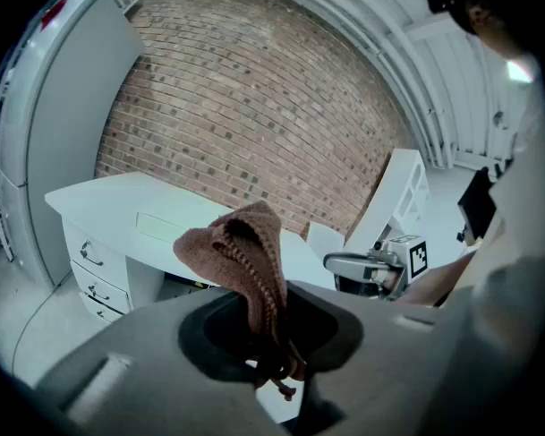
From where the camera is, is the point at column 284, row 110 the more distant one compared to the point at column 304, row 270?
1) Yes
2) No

1

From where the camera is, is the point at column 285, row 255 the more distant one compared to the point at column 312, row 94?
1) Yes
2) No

2

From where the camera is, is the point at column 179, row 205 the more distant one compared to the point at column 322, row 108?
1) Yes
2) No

2

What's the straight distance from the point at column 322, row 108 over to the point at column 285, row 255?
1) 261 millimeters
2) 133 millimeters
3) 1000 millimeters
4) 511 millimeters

3

